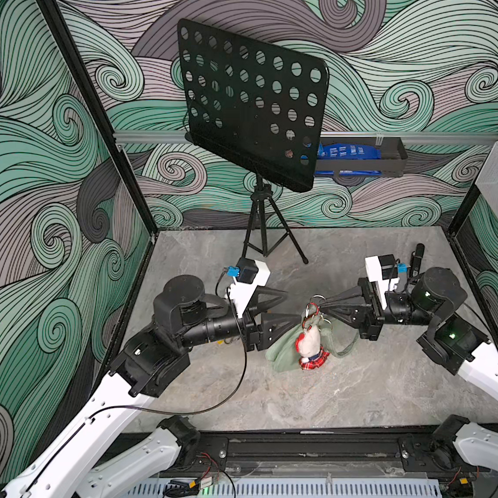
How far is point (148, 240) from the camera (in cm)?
125.5
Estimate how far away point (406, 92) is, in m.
0.886
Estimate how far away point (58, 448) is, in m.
0.396
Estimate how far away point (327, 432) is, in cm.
78.8
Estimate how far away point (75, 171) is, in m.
0.837
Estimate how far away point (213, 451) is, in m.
0.769
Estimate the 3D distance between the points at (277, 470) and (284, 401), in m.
0.151
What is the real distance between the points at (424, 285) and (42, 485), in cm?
56.7
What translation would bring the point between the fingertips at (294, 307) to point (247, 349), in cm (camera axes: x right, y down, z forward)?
-7.6, 5.9, -5.6
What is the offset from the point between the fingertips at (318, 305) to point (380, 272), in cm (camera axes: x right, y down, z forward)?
8.9, -6.3, -7.4
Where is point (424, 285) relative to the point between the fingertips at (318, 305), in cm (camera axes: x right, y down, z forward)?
15.8, -4.3, -7.6
